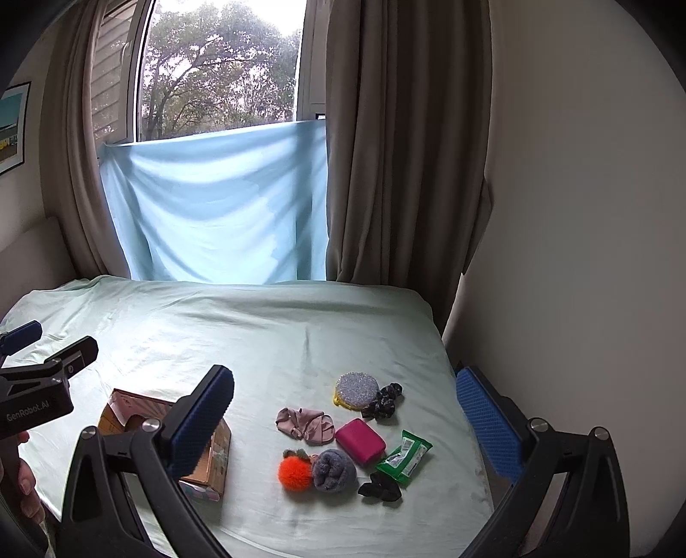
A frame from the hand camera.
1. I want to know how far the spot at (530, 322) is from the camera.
~0.550 m
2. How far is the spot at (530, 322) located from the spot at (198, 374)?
~0.894 m
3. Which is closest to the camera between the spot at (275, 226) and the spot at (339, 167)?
the spot at (339, 167)
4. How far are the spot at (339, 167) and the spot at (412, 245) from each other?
~0.401 m
